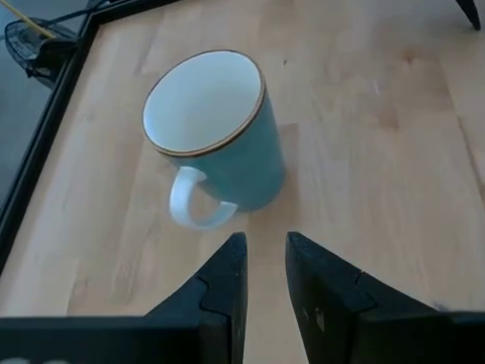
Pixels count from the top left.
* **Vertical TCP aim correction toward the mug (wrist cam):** up
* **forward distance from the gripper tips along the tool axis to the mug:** 5 inches
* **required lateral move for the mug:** left
